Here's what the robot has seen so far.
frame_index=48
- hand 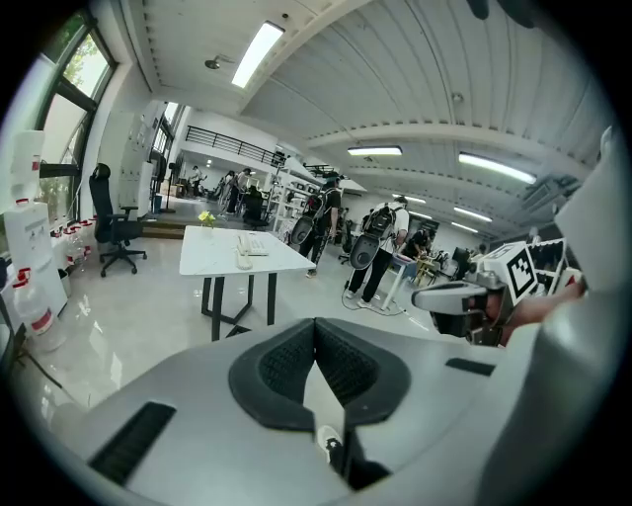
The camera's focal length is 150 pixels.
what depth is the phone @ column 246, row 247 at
2.5 feet.

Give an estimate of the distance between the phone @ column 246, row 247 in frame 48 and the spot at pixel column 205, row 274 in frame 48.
1.0 feet.

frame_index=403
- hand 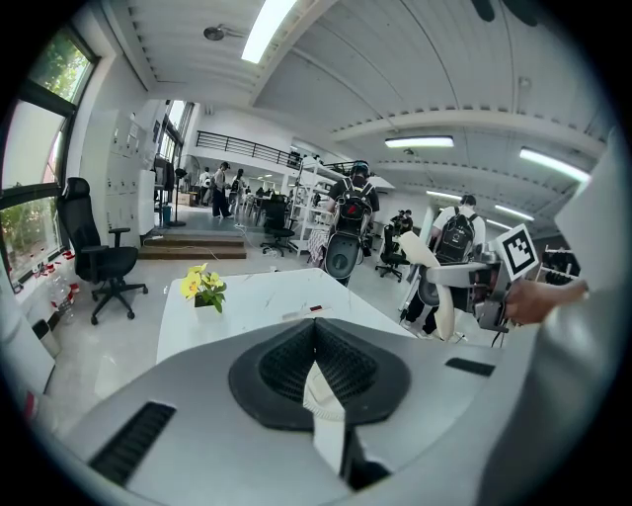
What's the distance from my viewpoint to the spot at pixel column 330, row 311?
1.4 feet.

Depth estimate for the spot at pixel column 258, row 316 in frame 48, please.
4.3 feet.

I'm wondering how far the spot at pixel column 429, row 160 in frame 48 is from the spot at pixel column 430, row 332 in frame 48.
11.4 feet.

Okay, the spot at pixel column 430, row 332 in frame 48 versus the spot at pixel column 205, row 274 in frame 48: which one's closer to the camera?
The spot at pixel column 205, row 274 in frame 48.

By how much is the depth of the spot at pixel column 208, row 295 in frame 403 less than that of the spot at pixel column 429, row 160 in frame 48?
7.5 feet.

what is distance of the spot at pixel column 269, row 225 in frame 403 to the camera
9.6 feet.

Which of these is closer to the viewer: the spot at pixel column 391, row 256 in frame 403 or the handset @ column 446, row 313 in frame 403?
The handset @ column 446, row 313 in frame 403.

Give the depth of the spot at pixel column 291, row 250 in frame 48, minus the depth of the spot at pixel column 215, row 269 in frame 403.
-2.6 feet.

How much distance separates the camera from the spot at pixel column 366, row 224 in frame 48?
6.0 feet.

